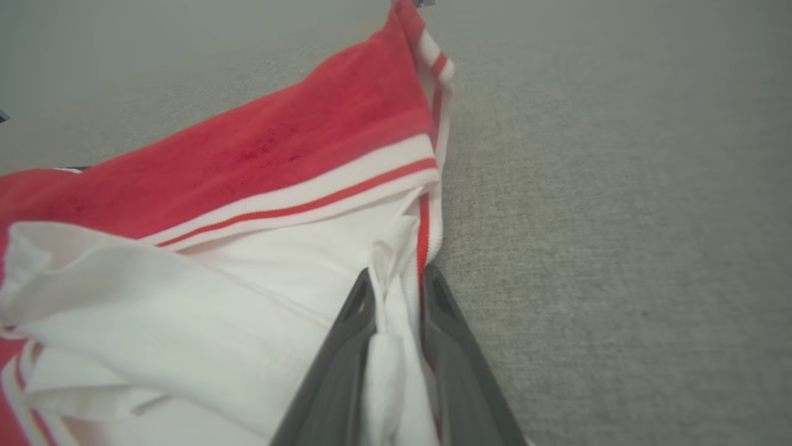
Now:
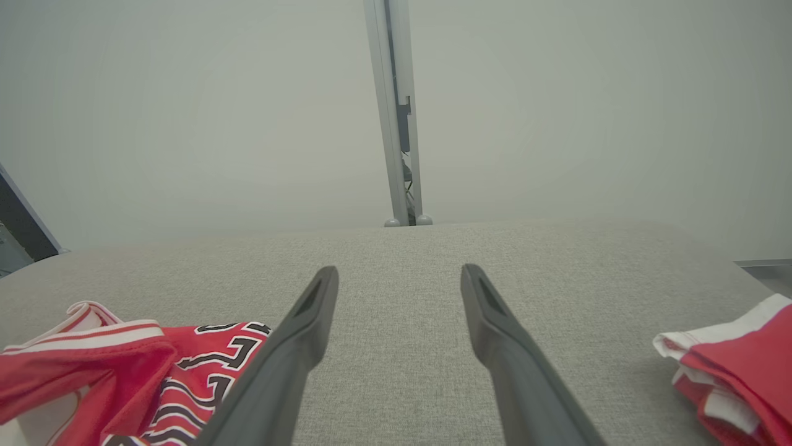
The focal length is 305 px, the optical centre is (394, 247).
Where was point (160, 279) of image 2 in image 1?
[72, 119]
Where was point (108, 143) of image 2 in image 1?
out of view
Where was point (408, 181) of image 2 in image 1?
out of view
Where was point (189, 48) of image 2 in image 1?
out of view
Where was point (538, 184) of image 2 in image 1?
out of view
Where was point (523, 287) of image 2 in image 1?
[619, 38]
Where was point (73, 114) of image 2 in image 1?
out of view
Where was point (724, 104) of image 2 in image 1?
out of view
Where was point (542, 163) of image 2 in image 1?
out of view
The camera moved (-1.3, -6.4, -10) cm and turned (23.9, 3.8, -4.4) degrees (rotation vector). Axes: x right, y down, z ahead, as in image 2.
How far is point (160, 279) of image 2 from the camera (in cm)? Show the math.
Match in image 1: (72, 119)
Lens distortion: too large to triangulate
Depth: about 36.8 cm
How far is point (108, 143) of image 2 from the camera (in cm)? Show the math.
Match in image 1: out of view, so can't triangulate
Depth: about 67.9 cm
